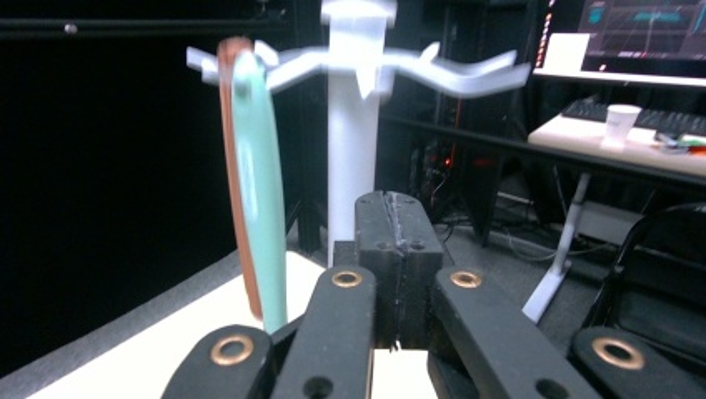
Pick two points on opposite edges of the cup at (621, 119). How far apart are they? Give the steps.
Actual size ≈ 11.0 cm
Edges: (617, 146), (624, 105)
Apparent size = √((624 − 617)² + (146 − 105)²) = 42 px
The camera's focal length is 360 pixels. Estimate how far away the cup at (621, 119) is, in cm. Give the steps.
Distance from the camera = focal length × actual size / apparent size = 360 × 11.0 / 42 = 94.3 cm
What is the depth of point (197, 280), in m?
1.487
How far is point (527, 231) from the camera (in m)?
1.939
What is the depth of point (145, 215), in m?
1.233
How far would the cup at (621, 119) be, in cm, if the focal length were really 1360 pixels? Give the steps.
Distance from the camera = focal length × actual size / apparent size = 1360 × 11.0 / 42 = 356.2 cm
